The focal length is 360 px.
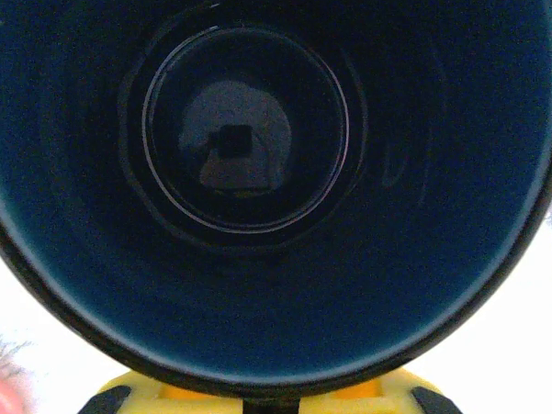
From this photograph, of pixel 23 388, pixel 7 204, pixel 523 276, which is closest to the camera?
pixel 7 204

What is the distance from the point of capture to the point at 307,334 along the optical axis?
2.49 inches

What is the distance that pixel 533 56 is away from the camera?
0.058 m

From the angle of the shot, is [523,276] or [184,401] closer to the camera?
[184,401]

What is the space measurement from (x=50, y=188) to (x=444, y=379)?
0.940 feet

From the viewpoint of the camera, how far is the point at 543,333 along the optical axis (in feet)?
0.889

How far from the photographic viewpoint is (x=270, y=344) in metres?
0.062

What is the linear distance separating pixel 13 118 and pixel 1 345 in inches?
8.88

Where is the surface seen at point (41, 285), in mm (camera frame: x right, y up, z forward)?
(-32, -11, 49)

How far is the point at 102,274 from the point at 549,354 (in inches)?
13.09

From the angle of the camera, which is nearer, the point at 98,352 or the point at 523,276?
the point at 98,352

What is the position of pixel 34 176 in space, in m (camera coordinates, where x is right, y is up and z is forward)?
(-0.041, 0.005, 0.060)

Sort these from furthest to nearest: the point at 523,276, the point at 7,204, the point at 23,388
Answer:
the point at 523,276 → the point at 23,388 → the point at 7,204

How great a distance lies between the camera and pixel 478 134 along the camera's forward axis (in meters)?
0.070

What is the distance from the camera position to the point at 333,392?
0.199ft

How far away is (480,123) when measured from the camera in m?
0.070

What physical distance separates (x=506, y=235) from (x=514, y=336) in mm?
270

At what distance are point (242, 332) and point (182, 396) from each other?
1.4 centimetres

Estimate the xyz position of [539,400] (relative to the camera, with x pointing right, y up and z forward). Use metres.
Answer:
(0.199, -0.146, 0.273)

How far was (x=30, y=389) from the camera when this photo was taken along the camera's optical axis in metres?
0.220

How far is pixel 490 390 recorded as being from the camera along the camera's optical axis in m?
0.267

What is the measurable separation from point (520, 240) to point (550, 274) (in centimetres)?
27.5
